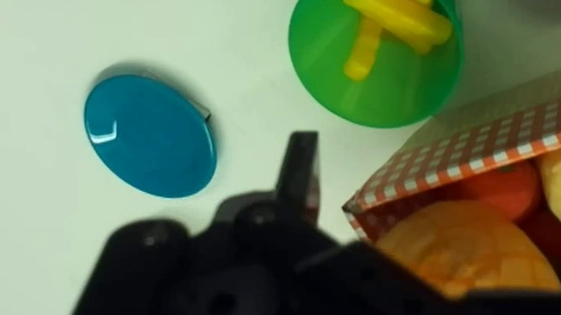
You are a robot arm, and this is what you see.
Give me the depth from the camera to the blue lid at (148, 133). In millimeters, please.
The camera is 423 millimeters from the blue lid at (148, 133).
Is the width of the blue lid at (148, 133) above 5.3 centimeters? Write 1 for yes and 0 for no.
1
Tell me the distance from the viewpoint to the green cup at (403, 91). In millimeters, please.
Looks like 307 millimeters.
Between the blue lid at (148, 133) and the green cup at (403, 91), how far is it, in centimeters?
I'd say 20.7 centimeters.
